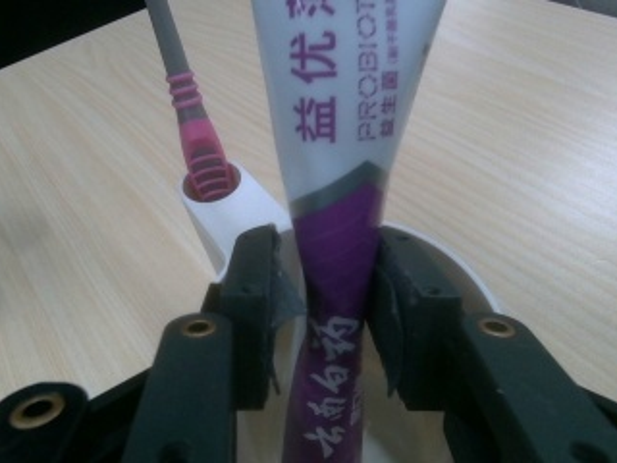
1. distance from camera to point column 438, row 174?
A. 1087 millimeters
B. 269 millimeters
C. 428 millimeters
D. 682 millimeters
B
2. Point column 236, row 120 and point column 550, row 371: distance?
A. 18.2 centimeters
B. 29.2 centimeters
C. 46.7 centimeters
B
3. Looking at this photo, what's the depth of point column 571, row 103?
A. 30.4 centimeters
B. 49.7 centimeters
A
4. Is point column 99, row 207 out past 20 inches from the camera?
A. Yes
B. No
B
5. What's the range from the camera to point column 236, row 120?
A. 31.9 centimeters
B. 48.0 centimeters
A
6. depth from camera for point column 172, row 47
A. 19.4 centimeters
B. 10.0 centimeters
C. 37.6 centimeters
B
